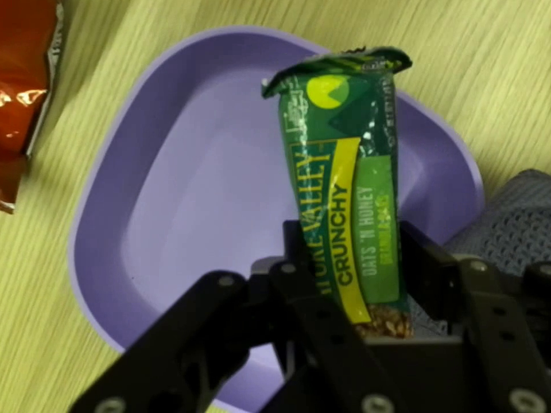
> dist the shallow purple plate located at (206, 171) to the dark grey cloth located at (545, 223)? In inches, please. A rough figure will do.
7
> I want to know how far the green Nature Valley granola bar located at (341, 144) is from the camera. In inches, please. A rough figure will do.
5
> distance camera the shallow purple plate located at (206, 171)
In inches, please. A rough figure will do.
9
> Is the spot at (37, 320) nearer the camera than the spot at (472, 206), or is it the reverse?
spot at (472, 206)
